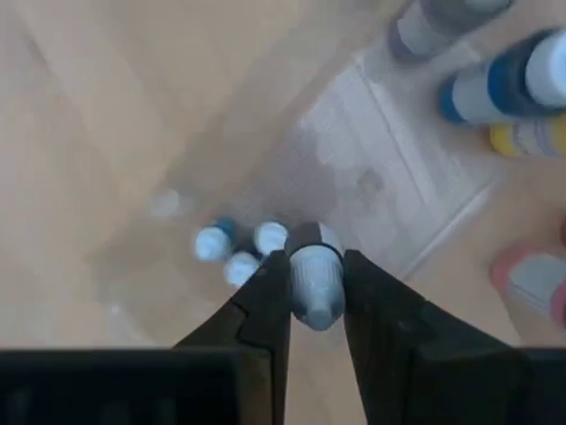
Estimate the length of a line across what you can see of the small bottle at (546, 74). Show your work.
Physical size ≈ 3.2 cm
Edges: (533, 35), (560, 111)
Size in the image = sqrt((560 - 533)^2 + (111 - 35)^2) = 81 px
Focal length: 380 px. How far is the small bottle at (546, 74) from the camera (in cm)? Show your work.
Depth = focal length * physical size / size in the image = 380 * 3.2 / 81 = 15.0 cm
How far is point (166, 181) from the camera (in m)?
0.240
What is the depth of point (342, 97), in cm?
23.0
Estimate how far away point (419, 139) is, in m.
0.233
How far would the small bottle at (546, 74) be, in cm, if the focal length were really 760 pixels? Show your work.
Depth = focal length * physical size / size in the image = 760 * 3.2 / 81 = 30.0 cm
